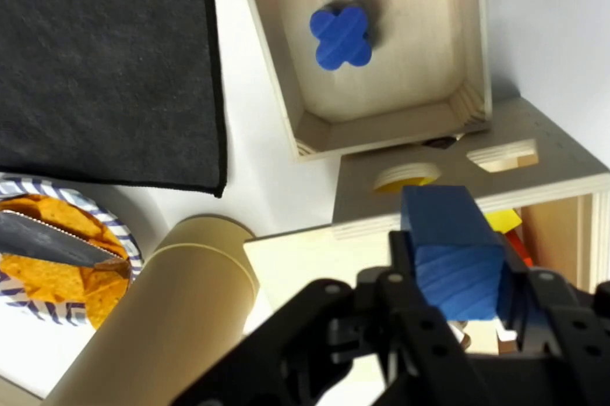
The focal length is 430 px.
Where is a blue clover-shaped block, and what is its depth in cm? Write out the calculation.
Pixel: (341, 38)
Opposite edges: (317, 40), (369, 32)
Size in pixels = sqrt((369 - 317)**2 + (40 - 32)**2) = 53 px
True size ~ 3.3 cm
Depth = focal length * true size / size in pixels = 430 * 3.3 / 53 = 26.8 cm
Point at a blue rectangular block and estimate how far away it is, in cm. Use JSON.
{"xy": [444, 212], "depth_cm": 16.6}
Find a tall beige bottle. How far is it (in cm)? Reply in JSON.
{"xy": [158, 314], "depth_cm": 27.6}
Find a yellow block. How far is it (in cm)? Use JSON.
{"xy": [503, 220], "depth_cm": 32.7}
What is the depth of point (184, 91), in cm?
32.3
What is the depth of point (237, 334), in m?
0.33
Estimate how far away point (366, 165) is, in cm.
27.6
